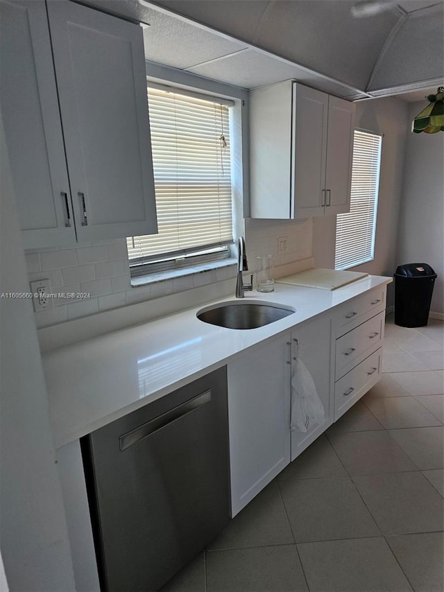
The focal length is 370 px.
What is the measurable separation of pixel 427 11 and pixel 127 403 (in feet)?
8.97

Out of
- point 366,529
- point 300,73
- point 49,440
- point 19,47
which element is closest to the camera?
point 49,440

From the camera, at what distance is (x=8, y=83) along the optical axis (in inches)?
45.1

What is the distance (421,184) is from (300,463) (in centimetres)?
381

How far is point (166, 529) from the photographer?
141 centimetres

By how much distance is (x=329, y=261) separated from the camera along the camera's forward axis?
362cm

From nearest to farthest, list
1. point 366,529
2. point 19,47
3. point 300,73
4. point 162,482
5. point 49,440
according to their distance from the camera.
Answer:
point 49,440
point 19,47
point 162,482
point 366,529
point 300,73

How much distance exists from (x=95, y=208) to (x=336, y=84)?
6.00ft

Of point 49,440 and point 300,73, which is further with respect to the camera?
point 300,73

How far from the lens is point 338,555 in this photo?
165 cm

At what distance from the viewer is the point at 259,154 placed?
8.19 ft

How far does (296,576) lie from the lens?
1565 millimetres

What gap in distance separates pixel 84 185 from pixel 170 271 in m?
0.92

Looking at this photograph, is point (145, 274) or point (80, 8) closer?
point (80, 8)

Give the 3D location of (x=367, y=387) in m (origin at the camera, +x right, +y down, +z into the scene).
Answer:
(1.10, 0.69, 2.81)

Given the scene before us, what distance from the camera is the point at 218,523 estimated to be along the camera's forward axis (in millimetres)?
1654

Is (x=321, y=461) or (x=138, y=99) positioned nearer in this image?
(x=138, y=99)

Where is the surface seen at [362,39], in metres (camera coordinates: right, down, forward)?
(0.85, -1.56, 2.26)

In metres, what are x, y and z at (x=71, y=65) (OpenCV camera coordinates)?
(-0.52, -0.79, 1.28)

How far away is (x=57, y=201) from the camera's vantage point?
1299 millimetres

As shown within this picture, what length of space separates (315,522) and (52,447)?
4.97ft

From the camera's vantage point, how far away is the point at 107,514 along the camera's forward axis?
3.95ft

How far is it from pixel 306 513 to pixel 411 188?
162 inches
